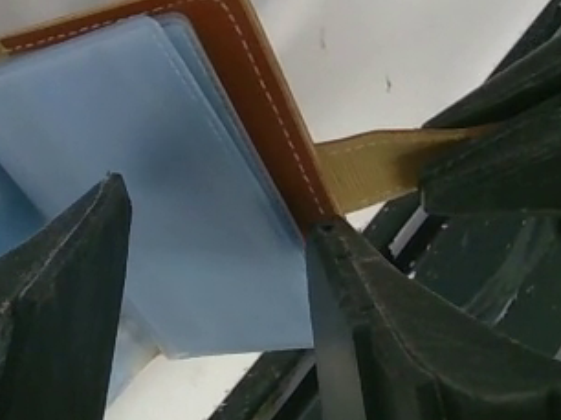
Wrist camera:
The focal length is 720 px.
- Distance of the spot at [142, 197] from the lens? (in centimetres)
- The depth is 15.7 centimetres.
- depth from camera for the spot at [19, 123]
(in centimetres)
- Somewhere near 15.1 centimetres.
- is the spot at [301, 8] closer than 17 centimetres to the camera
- No.
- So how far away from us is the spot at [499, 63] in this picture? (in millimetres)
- It's roughly 291 millimetres from the lens.
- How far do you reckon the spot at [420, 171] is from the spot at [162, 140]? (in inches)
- About 2.1 inches.
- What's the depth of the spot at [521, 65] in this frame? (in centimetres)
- It's 13.0 centimetres away.
